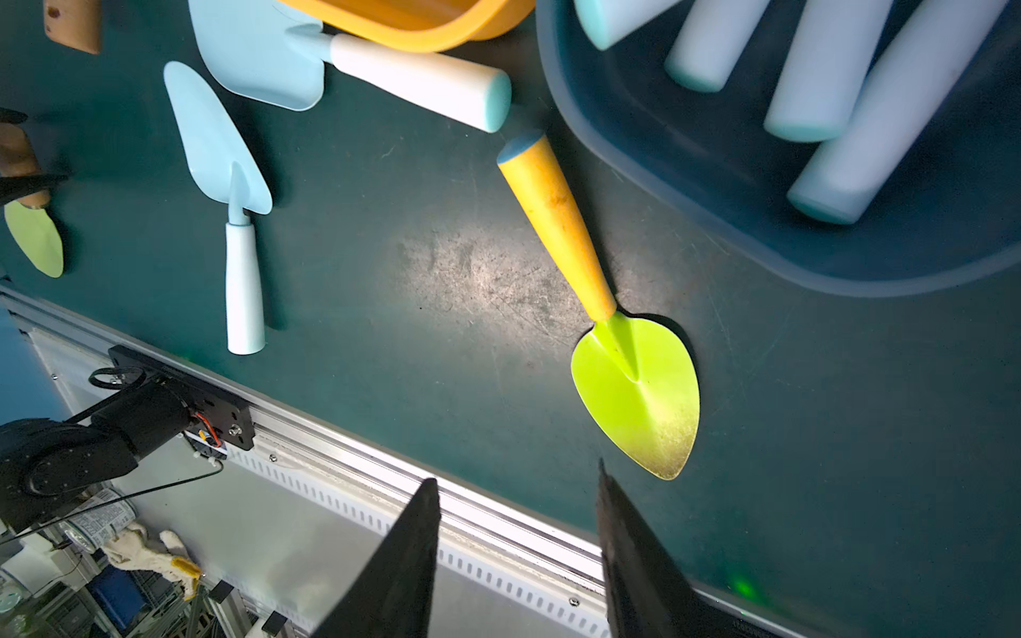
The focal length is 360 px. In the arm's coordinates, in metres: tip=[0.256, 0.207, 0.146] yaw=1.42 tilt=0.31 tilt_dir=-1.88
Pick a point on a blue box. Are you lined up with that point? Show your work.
Blue box: pixel (829, 271)
Spot straight below the gripper: (588, 307)
Error right in the picture ≈ 0.081 m
Error up in the picture ≈ 0.045 m
Picture right, in the arm's axes = (cos(yaw), sin(yaw)) = (cos(1.42), sin(1.42)) = (0.150, 0.989)
Picture up, in the arm's axes = (-sin(yaw), cos(yaw)) = (-0.989, 0.150)
Move = error right × picture right + error up × picture up = 0.081 × (0.150, 0.989) + 0.045 × (-0.989, 0.150) = (-0.032, 0.087) m
New position = tip + move = (0.256, 0.207) + (-0.032, 0.087) = (0.224, 0.294) m
Length of the move = √((-0.032)² + 0.087²) = 0.093 m
Lined up (within 0.02 m)? 0.093 ≥ 0.02, so no
